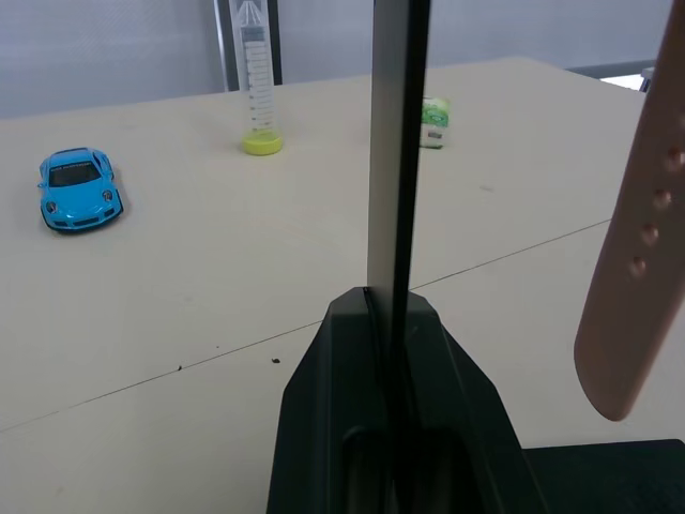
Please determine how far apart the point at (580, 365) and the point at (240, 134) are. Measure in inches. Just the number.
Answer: 15.0
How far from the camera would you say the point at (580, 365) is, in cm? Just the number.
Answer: 8.3
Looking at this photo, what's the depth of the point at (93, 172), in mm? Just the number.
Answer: 292
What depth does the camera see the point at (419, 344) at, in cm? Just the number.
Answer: 6.9
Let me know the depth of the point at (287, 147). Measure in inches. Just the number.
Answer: 15.2
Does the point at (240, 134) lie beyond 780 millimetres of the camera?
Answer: No
